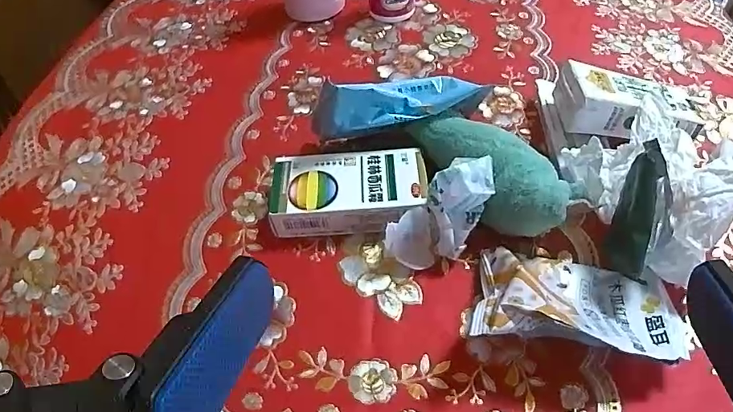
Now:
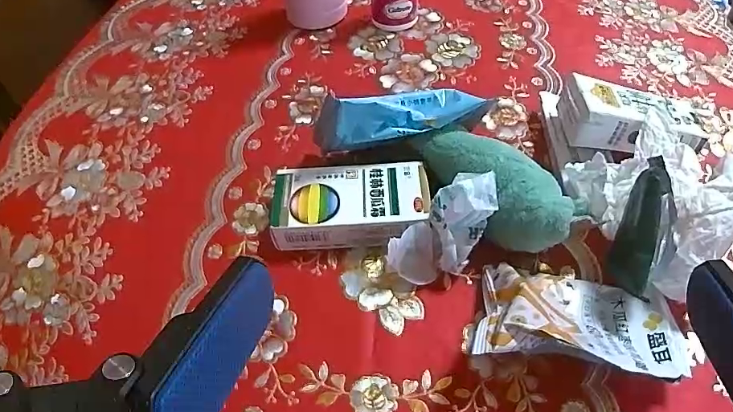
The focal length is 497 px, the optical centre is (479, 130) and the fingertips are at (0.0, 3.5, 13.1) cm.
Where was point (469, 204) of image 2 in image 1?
[466, 188]
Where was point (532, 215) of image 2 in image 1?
[528, 199]
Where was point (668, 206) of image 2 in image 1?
[664, 189]
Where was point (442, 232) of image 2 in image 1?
[439, 216]
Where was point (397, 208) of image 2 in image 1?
[395, 193]
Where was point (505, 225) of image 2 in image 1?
[502, 209]
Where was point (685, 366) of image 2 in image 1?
[684, 349]
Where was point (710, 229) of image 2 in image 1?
[706, 211]
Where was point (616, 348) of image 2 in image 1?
[614, 330]
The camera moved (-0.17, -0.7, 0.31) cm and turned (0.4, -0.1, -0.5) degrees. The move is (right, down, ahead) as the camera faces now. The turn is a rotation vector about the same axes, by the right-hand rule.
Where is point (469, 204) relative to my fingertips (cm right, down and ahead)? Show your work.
Match in image 1: (466, 188)
Lens distortion: small
Without the rotation = (466, 188) rotated by (-0.4, 0.1, 0.5) degrees = (466, 191)
Disparity in y = 191 - 204 = -13 px
Pixels from centre = 191 - 130 = 61 px
Depth = (focal length * move down - pixels from centre * move ahead) / disparity = (497 * (-0.7) - 61 * 0.31) / (-13) = (-347.9 - 18.91) / (-13) = -366.81 / (-13) = 28.2 cm
Right of the camera = (x - centre x) * depth / focal length = (469 - 479) * 28.2 / 497 = -0.6 cm
Down from the camera = (y - centre y) * depth / focal length = (204 - 130) * 28.2 / 497 = 4.2 cm
Offset = (right, down, depth) - fingertips = (-0.6, 4.2, 28.2) - (0.0, 3.5, 13.1) = (-0.6, 0.7, 15.1) cm
If I closed now, would that point be between the fingertips? no
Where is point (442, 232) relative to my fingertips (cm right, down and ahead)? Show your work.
Match in image 1: (439, 216)
Lens distortion: small
Without the rotation = (439, 216) rotated by (-0.4, 0.1, 0.5) degrees = (439, 219)
Disparity in y = 219 - 232 = -13 px
Pixels from centre = 219 - 130 = 89 px
Depth = (focal length * move down - pixels from centre * move ahead) / disparity = (497 * (-0.7) - 89 * 0.31) / (-13) = (-347.9 - 27.59) / (-13) = -375.49 / (-13) = 28.9 cm
Right of the camera = (x - centre x) * depth / focal length = (442 - 479) * 28.9 / 497 = -2.2 cm
Down from the camera = (y - centre y) * depth / focal length = (232 - 130) * 28.9 / 497 = 5.9 cm
Offset = (right, down, depth) - fingertips = (-2.2, 5.9, 28.9) - (0.0, 3.5, 13.1) = (-2.2, 2.4, 15.8) cm
If I closed now, would that point be between the fingertips? no
